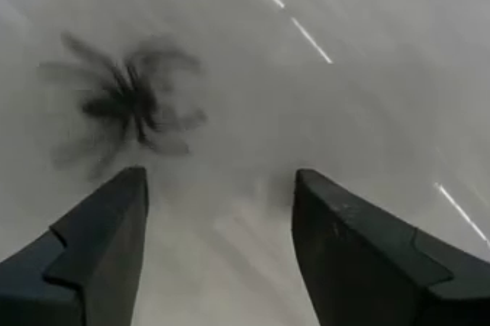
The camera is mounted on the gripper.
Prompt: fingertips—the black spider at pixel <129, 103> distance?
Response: 0.032 m.

